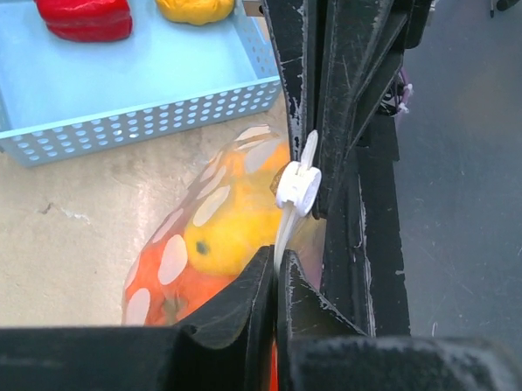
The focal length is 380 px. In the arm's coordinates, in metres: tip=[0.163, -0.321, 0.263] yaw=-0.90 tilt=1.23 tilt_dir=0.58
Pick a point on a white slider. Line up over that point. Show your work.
White slider: pixel (299, 184)
Spot straight below the gripper: (279, 256)
Offset right in the picture ≈ -0.004 m
Offset up in the picture ≈ 0.015 m
Picture right, in the arm's axes = (cos(yaw), sin(yaw)) = (cos(-0.90), sin(-0.90)) = (0.622, -0.783)
Picture up, in the arm's axes = (-sin(yaw), cos(yaw)) = (0.783, 0.622)
Move = offset right × picture right + offset up × picture up = -0.004 × (0.622, -0.783) + 0.015 × (0.783, 0.622) = (0.009, 0.012) m
New position = tip + move = (0.163, -0.321) + (0.009, 0.012) = (0.172, -0.309) m
Distance to move = √(0.009² + 0.012²) = 0.015 m
Already lined up (within 0.02 m)? 0.015 < 0.02, so yes
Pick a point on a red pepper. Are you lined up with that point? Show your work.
Red pepper: pixel (83, 8)
Spot straight below the gripper: (279, 256)
Offset right in the picture ≈ -0.166 m
Offset up in the picture ≈ 0.276 m
Picture right, in the arm's axes = (cos(yaw), sin(yaw)) = (cos(-0.90), sin(-0.90)) = (0.622, -0.783)
Picture up, in the arm's axes = (-sin(yaw), cos(yaw)) = (0.783, 0.622)
Move = offset right × picture right + offset up × picture up = -0.166 × (0.622, -0.783) + 0.276 × (0.783, 0.622) = (0.113, 0.302) m
New position = tip + move = (0.163, -0.321) + (0.113, 0.302) = (0.276, -0.019) m
Distance to move = √(0.113² + 0.302²) = 0.322 m
Lined up (within 0.02 m)? 0.322 ≥ 0.02, so no
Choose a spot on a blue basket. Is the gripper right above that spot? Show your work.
Blue basket: pixel (59, 100)
Spot straight below the gripper: (279, 256)
Offset right in the picture ≈ -0.183 m
Offset up in the picture ≈ 0.199 m
Picture right, in the arm's axes = (cos(yaw), sin(yaw)) = (cos(-0.90), sin(-0.90)) = (0.622, -0.783)
Picture up, in the arm's axes = (-sin(yaw), cos(yaw)) = (0.783, 0.622)
Move = offset right × picture right + offset up × picture up = -0.183 × (0.622, -0.783) + 0.199 × (0.783, 0.622) = (0.042, 0.267) m
New position = tip + move = (0.163, -0.321) + (0.042, 0.267) = (0.205, -0.054) m
Distance to move = √(0.042² + 0.267²) = 0.270 m
Lined up (within 0.02 m)? 0.270 ≥ 0.02, so no
